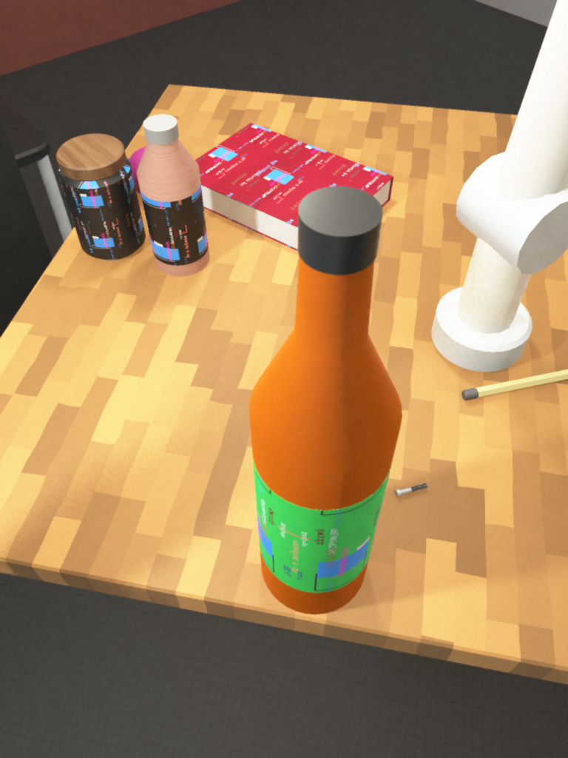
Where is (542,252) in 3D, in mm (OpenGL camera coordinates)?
(195, 96, -469)

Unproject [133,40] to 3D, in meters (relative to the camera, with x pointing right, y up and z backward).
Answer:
(-0.676, 1.519, -2.795)

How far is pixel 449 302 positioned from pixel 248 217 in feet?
0.823

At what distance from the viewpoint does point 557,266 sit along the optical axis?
2.168ft

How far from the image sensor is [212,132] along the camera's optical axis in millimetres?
839

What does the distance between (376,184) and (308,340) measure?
501 mm

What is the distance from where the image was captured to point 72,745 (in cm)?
102.8

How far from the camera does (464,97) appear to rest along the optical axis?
96.17 inches

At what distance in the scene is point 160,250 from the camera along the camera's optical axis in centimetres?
63.1

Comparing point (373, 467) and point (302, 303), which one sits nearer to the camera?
point (302, 303)

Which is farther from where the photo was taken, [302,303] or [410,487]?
[410,487]

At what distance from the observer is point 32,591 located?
1.194 metres

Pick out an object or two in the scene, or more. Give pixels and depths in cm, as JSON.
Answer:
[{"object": "book", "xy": [276, 180], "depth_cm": 71.0}]

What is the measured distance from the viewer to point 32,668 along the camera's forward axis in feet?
3.623

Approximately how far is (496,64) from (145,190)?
255.7 cm

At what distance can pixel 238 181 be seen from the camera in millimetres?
708

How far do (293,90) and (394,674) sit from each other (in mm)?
2176

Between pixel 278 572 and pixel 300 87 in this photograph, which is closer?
pixel 278 572
